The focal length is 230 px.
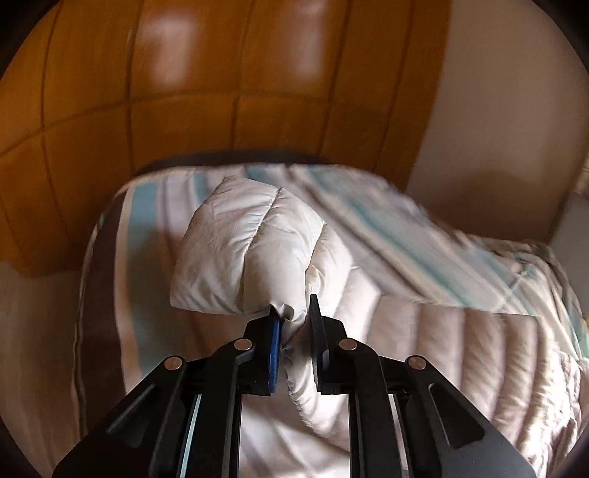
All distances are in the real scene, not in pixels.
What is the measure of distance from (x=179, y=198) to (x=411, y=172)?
1.451 metres

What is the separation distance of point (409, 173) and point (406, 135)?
295 mm

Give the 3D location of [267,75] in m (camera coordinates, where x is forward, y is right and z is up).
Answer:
(0.657, -0.095, 0.622)

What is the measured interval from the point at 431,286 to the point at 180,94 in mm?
862

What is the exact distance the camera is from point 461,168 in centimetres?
101.0

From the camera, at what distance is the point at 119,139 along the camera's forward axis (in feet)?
1.841

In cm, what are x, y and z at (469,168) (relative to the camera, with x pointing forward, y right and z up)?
(96.1, 100.1, 44.5)

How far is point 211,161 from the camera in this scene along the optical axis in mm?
570

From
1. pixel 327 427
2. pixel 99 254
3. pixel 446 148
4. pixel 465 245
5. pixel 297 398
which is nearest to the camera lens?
pixel 297 398

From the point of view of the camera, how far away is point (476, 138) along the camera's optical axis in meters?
0.869

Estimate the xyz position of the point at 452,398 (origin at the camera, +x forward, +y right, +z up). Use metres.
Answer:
(0.043, 0.046, -0.045)

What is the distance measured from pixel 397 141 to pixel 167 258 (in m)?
1.296

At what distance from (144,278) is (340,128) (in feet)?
3.267

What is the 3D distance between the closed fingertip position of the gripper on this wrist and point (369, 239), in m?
0.226

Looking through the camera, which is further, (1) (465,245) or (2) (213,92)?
(2) (213,92)

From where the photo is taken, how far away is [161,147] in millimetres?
665

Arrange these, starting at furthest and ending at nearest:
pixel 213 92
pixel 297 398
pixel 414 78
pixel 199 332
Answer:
pixel 414 78, pixel 213 92, pixel 199 332, pixel 297 398

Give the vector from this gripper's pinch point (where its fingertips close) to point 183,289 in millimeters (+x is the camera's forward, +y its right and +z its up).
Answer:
(-7, -66, 9)

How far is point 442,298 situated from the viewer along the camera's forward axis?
0.242 meters

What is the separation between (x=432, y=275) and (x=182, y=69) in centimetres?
88.0

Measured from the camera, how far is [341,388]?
63 mm

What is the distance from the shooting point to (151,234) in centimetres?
25.8

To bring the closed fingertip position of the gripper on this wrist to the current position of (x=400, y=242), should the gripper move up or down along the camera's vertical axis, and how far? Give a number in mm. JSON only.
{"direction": "up", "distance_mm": 42}

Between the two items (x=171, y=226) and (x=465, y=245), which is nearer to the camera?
(x=171, y=226)

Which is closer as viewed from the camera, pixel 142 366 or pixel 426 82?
pixel 142 366

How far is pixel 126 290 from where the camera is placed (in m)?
0.187

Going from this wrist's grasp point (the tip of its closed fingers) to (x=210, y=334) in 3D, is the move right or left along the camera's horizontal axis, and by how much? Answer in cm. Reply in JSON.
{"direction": "left", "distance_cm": 7.0}
